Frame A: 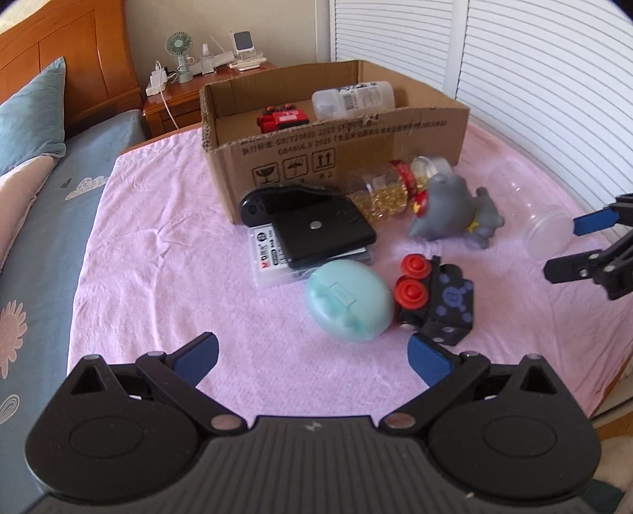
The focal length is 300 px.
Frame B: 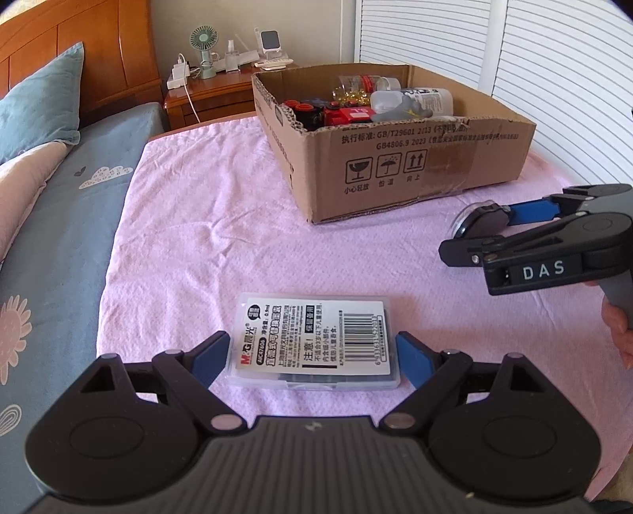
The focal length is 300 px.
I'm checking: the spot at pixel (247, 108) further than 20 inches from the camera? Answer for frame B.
Yes.
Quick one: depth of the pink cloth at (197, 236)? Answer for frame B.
The camera sees the pink cloth at (197, 236) at a depth of 8.5 inches.
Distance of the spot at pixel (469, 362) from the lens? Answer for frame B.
The depth of the spot at pixel (469, 362) is 3.3 inches.
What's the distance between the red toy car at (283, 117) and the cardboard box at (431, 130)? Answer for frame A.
A string stretched from the red toy car at (283, 117) to the cardboard box at (431, 130) would measure 6.0 inches.
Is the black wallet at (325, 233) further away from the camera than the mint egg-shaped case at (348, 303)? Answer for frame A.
Yes.
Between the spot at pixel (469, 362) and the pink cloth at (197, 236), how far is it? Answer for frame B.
The vector from the pink cloth at (197, 236) to the spot at pixel (469, 362) has a length of 7.9 inches.
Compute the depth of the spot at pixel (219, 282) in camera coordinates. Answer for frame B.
The spot at pixel (219, 282) lies at roughly 7.4 inches from the camera.
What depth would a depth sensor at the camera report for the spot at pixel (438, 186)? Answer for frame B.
The distance between the camera and the spot at pixel (438, 186) comes out to 9.1 inches.
